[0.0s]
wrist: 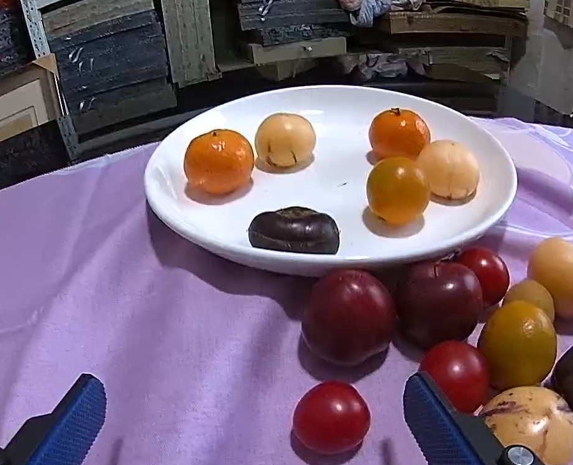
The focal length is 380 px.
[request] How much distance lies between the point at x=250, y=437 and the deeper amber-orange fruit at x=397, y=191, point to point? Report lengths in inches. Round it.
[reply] The distance is about 6 inches.
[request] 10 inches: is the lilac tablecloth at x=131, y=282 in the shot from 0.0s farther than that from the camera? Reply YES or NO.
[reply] NO.
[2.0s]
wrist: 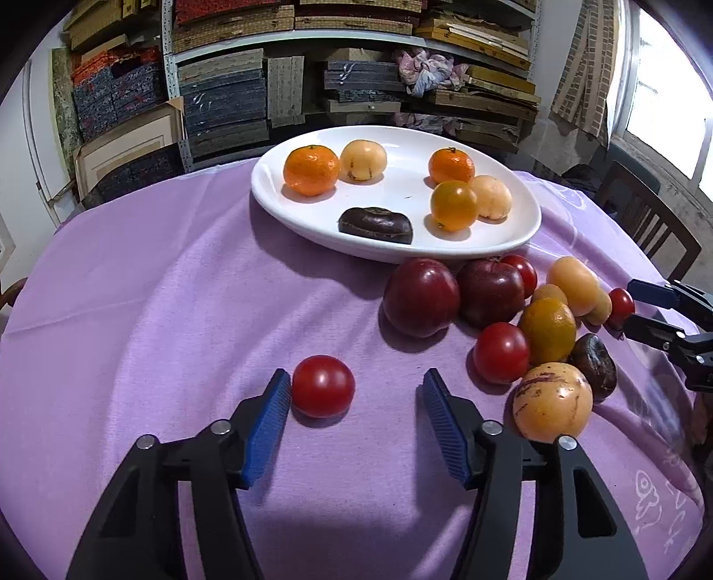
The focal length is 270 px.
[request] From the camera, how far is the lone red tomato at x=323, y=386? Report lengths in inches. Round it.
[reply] The depth is 4 inches.
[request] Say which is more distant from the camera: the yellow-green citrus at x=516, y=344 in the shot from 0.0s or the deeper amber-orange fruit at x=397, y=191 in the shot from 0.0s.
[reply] That's the deeper amber-orange fruit.
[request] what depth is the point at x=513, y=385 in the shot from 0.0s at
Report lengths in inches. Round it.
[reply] Approximately 5 inches.
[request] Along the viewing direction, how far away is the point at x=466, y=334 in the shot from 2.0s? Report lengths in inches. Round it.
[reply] It's roughly 6 inches from the lens.
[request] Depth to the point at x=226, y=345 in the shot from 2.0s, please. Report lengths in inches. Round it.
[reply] Roughly 5 inches.
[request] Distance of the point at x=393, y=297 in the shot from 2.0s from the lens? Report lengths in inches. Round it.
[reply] It's 5 inches away.
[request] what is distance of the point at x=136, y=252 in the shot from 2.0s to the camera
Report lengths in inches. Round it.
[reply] The depth is 7 inches.
